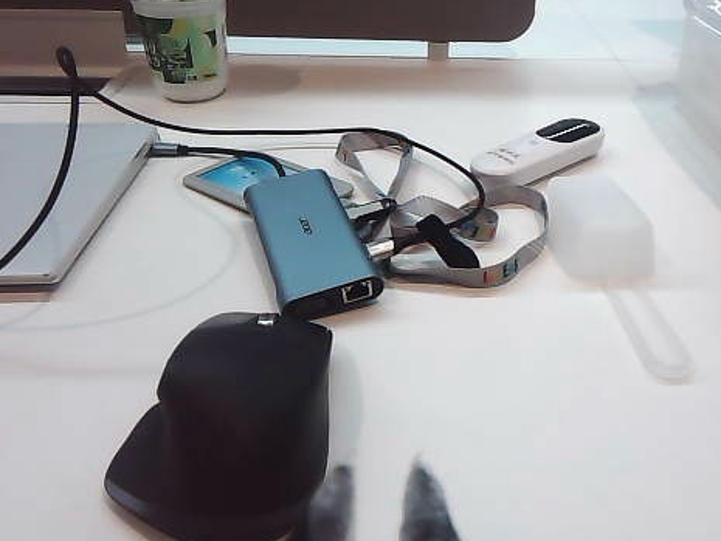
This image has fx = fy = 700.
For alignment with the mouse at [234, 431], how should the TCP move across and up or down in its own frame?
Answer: 6.9 cm left, then 12.4 cm down
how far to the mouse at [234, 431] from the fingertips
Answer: 17.9 cm
